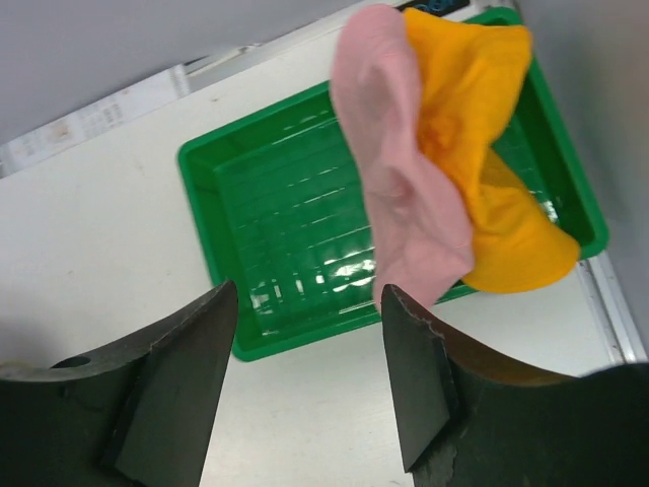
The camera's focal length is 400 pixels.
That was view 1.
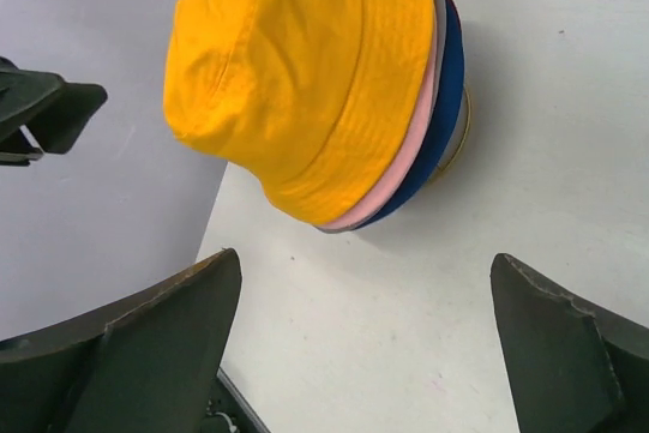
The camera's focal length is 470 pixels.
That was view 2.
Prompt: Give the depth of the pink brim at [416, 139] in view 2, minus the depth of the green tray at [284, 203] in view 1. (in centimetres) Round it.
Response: -14

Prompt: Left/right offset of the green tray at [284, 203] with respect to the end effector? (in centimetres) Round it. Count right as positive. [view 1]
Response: -4

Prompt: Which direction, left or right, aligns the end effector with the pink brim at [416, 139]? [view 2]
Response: right

